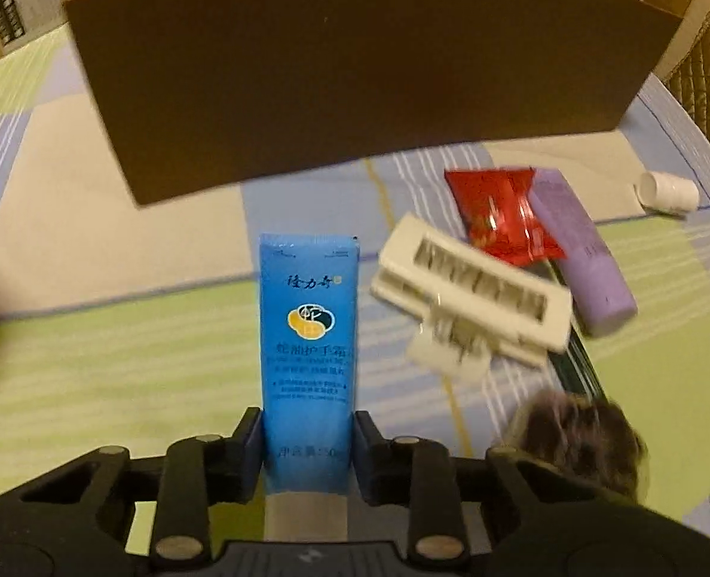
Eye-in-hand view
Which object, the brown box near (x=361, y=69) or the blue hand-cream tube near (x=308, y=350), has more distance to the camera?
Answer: brown box
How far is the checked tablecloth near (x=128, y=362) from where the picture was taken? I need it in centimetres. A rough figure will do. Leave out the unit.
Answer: 17
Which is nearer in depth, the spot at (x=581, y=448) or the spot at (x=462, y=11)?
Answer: spot at (x=581, y=448)
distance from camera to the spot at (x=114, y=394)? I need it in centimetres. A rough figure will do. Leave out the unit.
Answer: 16
